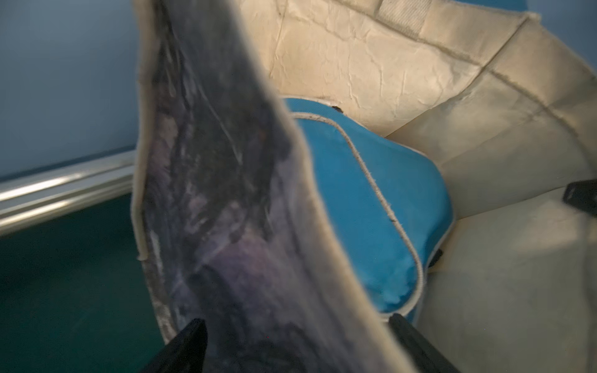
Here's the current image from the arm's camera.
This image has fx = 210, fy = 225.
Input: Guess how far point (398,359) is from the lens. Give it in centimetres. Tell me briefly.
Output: About 7 centimeters.
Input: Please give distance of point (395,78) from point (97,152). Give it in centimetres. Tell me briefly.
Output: Around 33 centimeters, point to point.
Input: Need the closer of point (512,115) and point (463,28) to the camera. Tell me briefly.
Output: Going with point (463,28).
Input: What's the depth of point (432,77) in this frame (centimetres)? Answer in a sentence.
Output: Its depth is about 18 centimeters.
